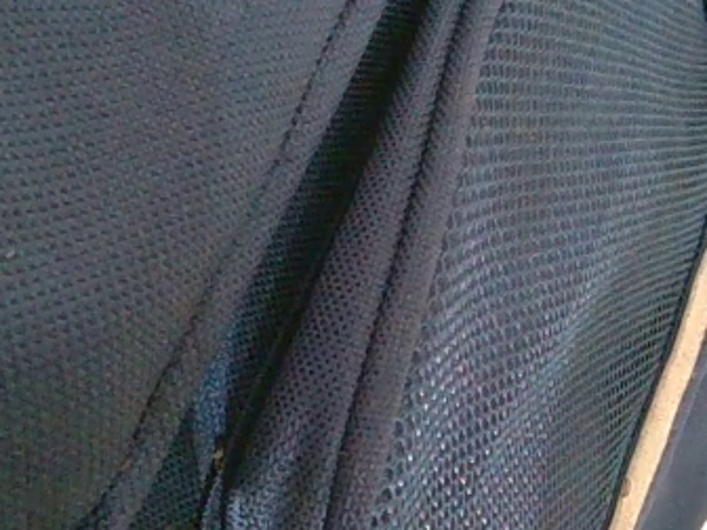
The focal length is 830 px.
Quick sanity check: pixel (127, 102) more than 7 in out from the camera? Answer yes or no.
No

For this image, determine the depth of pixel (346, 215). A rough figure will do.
Approx. 9 cm

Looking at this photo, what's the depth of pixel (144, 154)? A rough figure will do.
Approx. 8 cm

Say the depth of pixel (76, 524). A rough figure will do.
Approx. 7 cm

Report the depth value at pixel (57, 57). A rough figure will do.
Approx. 7 cm

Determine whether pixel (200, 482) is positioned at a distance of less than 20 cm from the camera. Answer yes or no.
Yes

